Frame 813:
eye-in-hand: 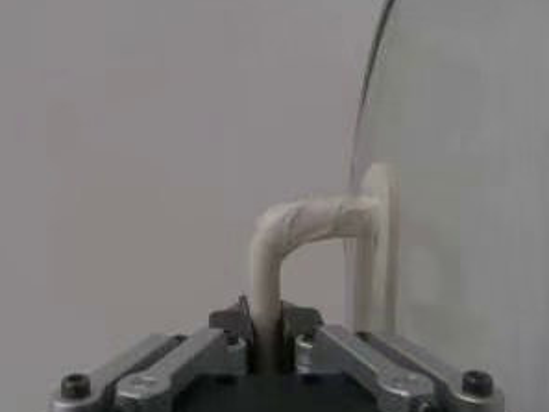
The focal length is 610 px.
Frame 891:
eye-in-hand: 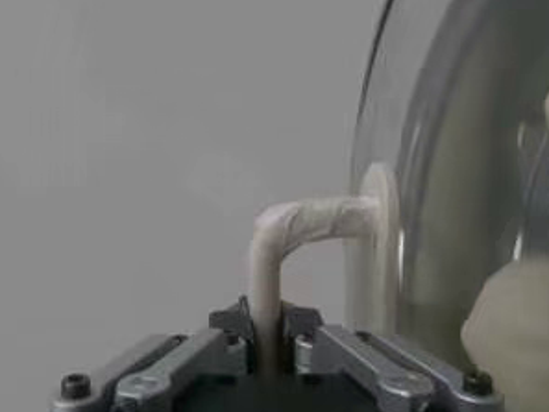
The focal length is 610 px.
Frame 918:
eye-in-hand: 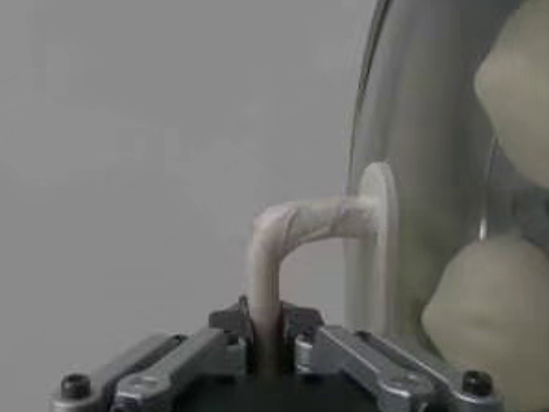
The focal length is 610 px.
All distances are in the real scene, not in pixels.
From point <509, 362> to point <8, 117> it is 43.4 cm.
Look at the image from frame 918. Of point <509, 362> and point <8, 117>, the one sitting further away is point <8, 117>.
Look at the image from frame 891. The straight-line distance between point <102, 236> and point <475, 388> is 41.1 cm.
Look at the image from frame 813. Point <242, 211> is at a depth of 52.5 cm.
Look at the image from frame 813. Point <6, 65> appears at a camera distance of 50.3 cm.
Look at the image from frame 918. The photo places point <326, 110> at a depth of 54.9 cm.
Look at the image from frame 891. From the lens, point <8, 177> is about 50.4 cm away.
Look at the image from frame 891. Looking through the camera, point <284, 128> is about 54.3 cm away.
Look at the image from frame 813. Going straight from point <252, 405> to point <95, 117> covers 39.9 cm.
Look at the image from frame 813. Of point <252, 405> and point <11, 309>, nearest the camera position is point <252, 405>.
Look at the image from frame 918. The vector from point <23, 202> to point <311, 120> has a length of 26.3 cm.
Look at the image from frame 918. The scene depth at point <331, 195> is 55.2 cm.
